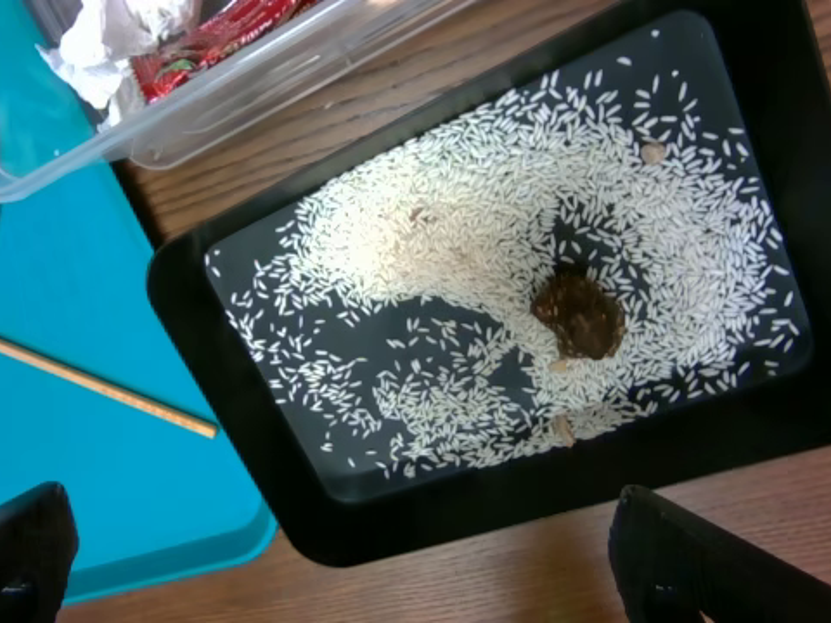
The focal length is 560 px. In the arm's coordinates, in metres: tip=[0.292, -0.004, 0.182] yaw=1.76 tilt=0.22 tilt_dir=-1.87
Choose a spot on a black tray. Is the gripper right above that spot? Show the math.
Black tray: at (823, 405)
Going straight down, the gripper lands at: (418, 259)
Offset right in the picture ~ 0.179 m
Offset up in the picture ~ -0.053 m
Picture right, in the arm's axes = (cos(yaw), sin(yaw)) = (cos(1.76), sin(1.76)) = (-0.188, 0.982)
Picture up, in the arm's axes = (-sin(yaw), cos(yaw)) = (-0.982, -0.188)
Move = offset right * picture right + offset up * picture up = 0.179 * (-0.188, 0.982) + (-0.053) * (-0.982, -0.188) = (0.018, 0.186) m
Goal = tip + move = (0.292, -0.004) + (0.018, 0.186) = (0.310, 0.182) m
Length of the move = sqrt(0.018**2 + 0.186**2) = 0.187 m
Lined up (within 0.02 m)? 0.187 >= 0.02, so no
